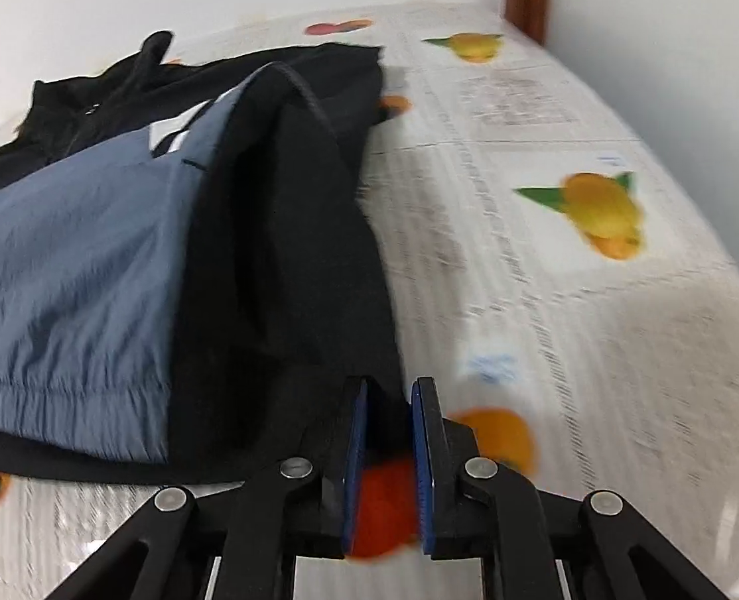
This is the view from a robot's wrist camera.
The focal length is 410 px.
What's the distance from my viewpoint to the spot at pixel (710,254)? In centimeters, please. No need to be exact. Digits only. 18
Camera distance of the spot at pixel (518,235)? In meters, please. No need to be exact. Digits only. 0.20
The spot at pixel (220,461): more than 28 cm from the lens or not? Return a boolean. false
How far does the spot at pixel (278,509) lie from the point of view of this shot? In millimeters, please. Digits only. 65
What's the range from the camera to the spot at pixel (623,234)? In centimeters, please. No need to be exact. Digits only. 19
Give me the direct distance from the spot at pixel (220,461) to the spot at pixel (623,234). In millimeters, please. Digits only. 224
